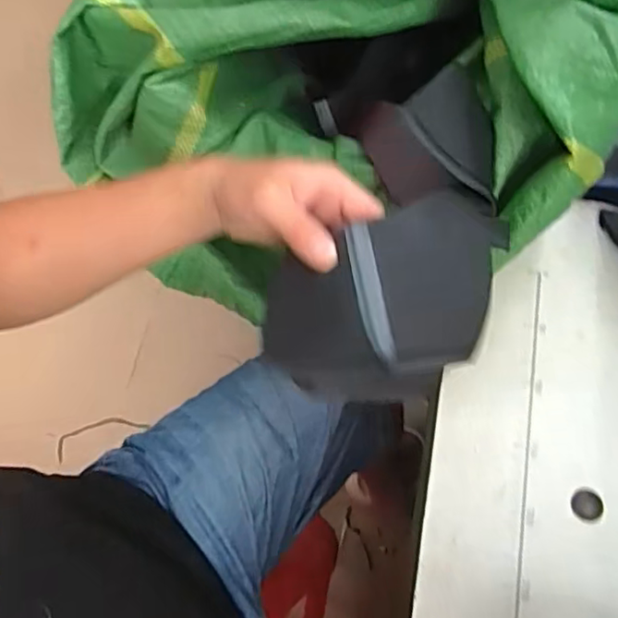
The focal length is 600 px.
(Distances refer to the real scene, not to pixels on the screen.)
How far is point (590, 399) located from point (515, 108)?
0.775 ft

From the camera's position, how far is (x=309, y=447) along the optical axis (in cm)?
61.1

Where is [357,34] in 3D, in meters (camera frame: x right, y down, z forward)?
(0.043, -0.242, 0.515)

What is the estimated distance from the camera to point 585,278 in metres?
0.512

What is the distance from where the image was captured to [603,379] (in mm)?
480

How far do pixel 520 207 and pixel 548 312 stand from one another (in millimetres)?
120

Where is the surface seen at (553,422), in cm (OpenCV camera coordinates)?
(19.4, 8.9, 47.1)

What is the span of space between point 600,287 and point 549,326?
0.060 meters

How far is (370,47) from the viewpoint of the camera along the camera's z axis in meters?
0.627

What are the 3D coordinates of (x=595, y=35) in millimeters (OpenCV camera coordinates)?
(197, -188, 401)

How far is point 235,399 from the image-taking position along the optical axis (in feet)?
1.987

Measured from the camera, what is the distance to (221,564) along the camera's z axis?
0.533 m

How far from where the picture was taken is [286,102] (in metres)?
0.668

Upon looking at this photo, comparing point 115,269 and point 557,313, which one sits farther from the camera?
point 557,313

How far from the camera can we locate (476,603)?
1.405 feet

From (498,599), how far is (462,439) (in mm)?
113

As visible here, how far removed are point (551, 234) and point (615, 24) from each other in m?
0.181

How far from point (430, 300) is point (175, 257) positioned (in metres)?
0.370

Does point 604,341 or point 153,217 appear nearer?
point 153,217

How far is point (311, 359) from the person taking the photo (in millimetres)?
358
